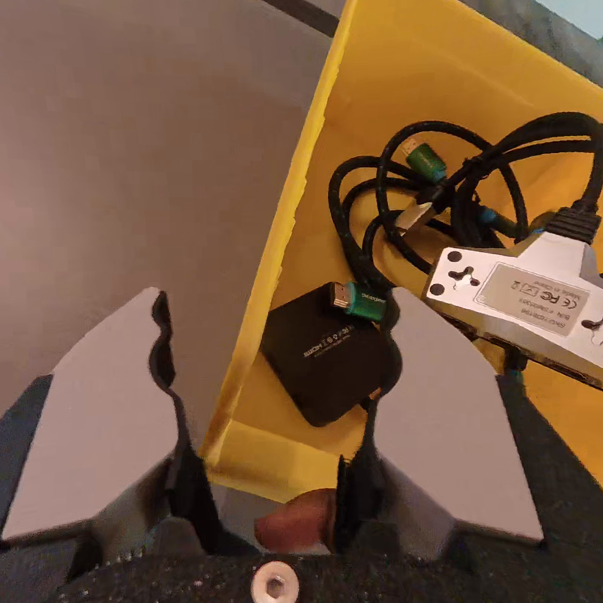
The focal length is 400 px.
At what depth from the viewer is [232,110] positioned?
287 mm

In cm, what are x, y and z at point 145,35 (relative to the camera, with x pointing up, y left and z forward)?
(19.3, 11.5, 29.0)

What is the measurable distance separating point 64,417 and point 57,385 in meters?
0.01

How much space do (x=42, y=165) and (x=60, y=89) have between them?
2.50 inches

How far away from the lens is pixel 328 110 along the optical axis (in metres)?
0.31

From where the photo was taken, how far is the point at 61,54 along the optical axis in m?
0.25

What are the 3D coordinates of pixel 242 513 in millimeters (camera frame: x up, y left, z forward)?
(-88, 25, 160)

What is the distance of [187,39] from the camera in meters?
0.31

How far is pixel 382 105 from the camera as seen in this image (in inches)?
12.02

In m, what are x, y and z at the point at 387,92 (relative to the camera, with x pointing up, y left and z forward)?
(0.151, -0.061, 0.298)

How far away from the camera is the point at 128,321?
0.10 meters

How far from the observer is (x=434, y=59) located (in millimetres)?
279

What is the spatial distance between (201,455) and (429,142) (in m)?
0.29

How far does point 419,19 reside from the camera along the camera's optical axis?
0.862 ft

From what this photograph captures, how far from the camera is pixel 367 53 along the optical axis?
11.02 inches
